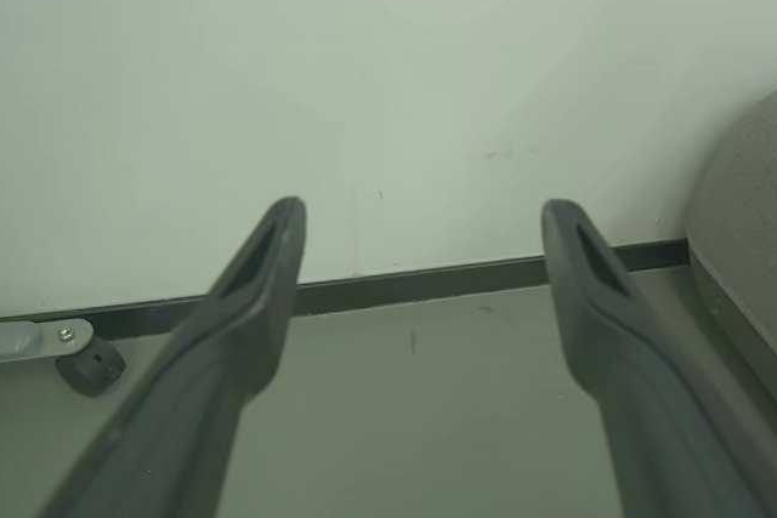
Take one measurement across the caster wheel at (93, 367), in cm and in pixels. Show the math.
Physical size ≈ 5.6 cm
Opposite edges: (68, 384), (117, 351)
Size in pixels = √((117 − 68)² + (384 − 351)²) = 59 px
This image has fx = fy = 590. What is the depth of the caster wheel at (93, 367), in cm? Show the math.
Distance = focal length × physical size / size in pixels = 590 × 5.6 / 59 = 56.0 cm
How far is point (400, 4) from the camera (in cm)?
51.2
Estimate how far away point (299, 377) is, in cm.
63.8
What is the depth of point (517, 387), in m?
0.65
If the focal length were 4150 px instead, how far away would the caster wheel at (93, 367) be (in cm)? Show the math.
Distance = focal length × physical size / size in pixels = 4150 × 5.6 / 59 = 393.9 cm
